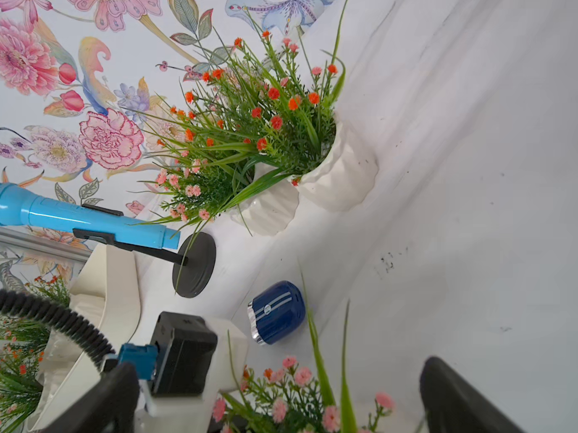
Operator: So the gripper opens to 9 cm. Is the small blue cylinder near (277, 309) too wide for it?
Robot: nope
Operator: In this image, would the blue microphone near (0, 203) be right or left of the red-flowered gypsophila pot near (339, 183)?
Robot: left
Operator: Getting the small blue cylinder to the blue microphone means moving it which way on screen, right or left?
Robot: left
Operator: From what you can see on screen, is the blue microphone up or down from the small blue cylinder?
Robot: up
